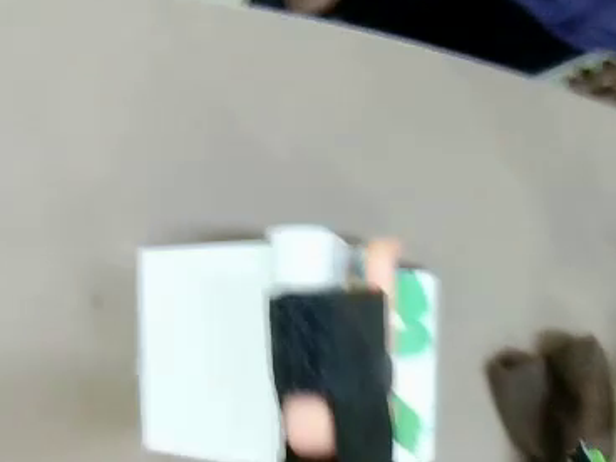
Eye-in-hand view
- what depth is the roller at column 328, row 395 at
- Roughly 17.4 cm
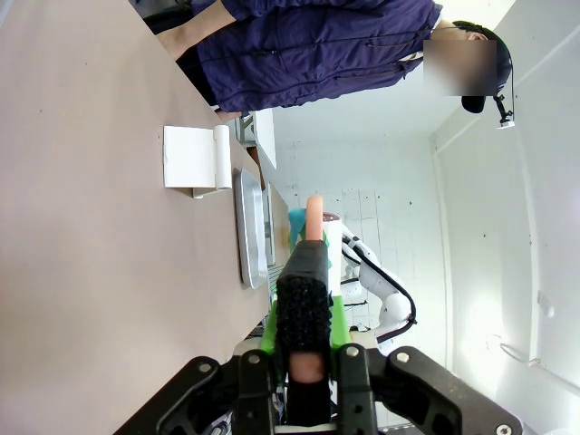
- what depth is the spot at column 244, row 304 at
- Roughly 90.5 cm
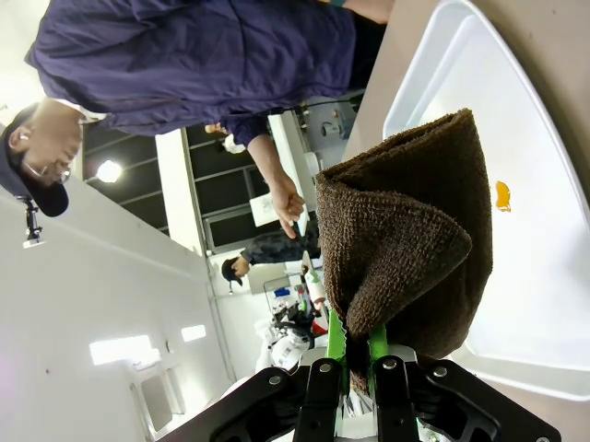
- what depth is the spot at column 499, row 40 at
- Roughly 17.9 cm
